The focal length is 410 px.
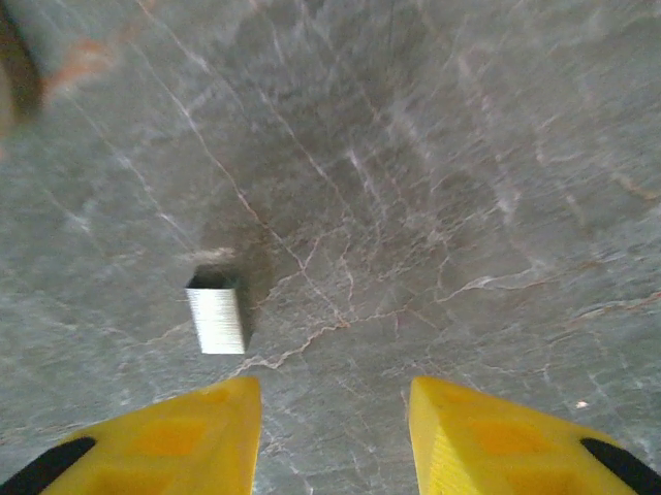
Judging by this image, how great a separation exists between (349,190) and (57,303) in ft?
0.283

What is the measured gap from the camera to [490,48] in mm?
76

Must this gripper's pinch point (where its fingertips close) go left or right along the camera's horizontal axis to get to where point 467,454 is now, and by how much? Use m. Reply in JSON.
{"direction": "right", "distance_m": 0.020}

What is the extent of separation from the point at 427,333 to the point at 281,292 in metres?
0.041

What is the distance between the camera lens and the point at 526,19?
74 millimetres

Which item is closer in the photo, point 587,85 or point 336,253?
point 587,85

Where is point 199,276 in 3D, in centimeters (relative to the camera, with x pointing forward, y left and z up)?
(10.3, 3.5, -0.8)

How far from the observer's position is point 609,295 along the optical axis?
10.1cm

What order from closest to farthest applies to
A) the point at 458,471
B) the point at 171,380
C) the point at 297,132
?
the point at 458,471 → the point at 297,132 → the point at 171,380

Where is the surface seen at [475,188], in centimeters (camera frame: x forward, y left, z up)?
(8.9, -3.1, 1.2)

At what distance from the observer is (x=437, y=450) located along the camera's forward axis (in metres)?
0.071

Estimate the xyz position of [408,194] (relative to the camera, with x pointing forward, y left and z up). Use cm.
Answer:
(9.1, -1.7, 1.1)

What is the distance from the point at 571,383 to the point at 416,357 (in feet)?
0.151

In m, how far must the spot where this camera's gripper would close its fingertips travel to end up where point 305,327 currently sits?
0.022

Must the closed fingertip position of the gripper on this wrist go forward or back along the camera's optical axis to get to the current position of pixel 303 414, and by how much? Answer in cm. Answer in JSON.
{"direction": "forward", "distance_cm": 3.2}

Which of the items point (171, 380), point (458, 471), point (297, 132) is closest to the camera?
point (458, 471)

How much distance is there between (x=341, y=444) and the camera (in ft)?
0.433

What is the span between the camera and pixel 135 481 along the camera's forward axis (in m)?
0.059

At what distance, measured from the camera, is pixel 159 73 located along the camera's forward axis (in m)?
0.081

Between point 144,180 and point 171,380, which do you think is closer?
point 144,180

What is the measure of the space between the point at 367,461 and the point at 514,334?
0.068 meters

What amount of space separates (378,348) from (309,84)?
0.071 metres

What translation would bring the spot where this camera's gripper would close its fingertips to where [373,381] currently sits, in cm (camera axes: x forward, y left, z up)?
(2.4, -1.1, -0.5)

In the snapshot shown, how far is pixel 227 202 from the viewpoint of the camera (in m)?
0.093

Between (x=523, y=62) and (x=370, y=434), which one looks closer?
(x=523, y=62)

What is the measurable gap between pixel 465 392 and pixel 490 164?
48mm

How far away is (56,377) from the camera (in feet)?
0.404
